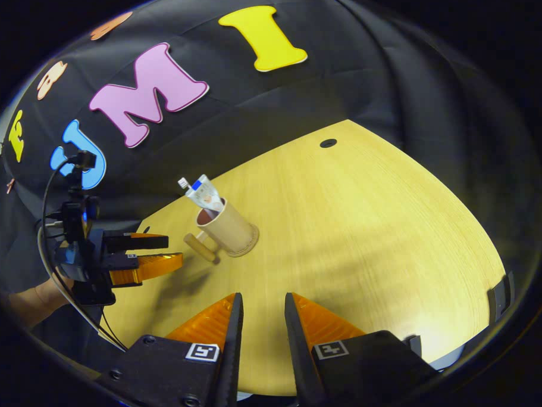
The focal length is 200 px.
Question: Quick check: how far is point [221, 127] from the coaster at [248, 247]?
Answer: 455 mm

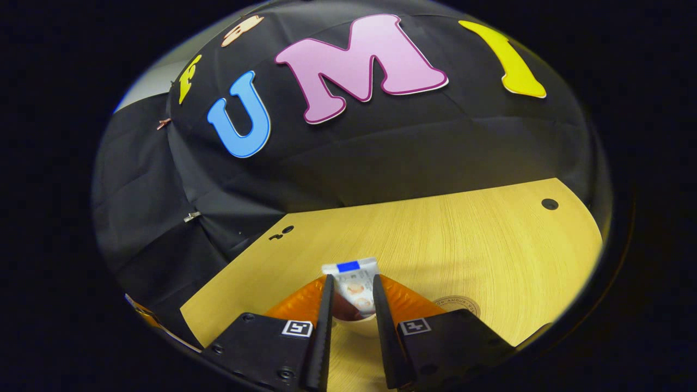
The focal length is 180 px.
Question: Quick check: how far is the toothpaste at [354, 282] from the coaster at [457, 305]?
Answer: 173 mm

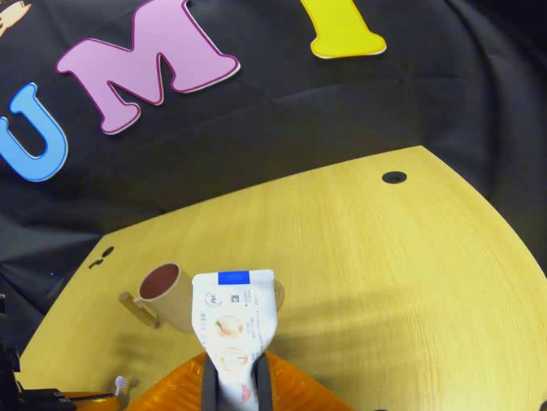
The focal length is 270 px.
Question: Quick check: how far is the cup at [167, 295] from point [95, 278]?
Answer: 466 mm

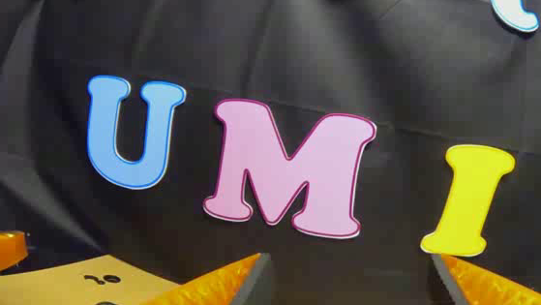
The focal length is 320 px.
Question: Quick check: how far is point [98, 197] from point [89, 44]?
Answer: 486 mm

